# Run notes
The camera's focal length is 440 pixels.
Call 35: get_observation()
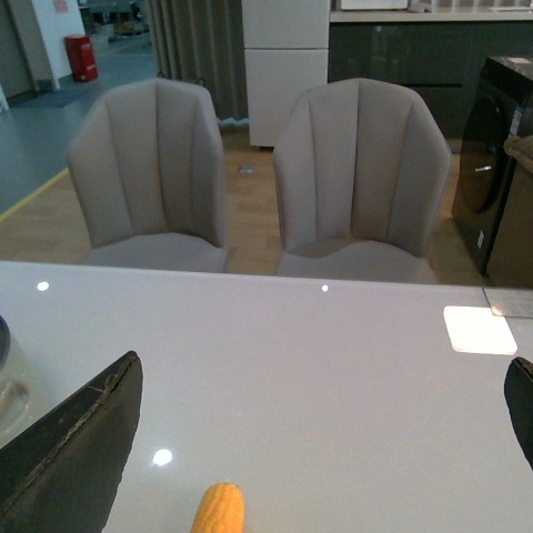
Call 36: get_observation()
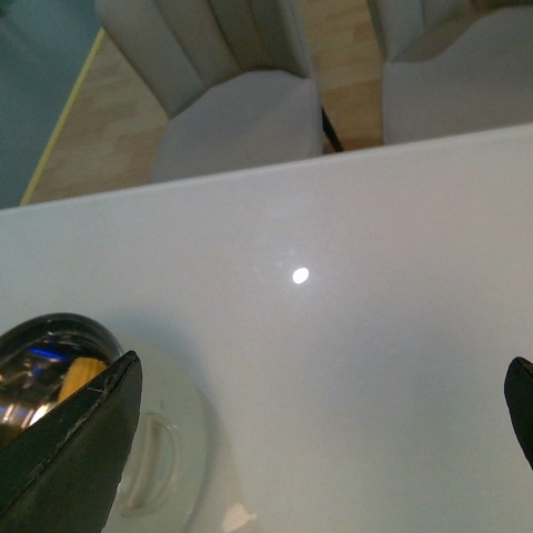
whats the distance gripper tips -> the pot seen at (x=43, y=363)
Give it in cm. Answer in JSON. {"result_cm": 43.6}
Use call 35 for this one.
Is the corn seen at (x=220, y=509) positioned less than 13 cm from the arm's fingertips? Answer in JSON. {"result": false}
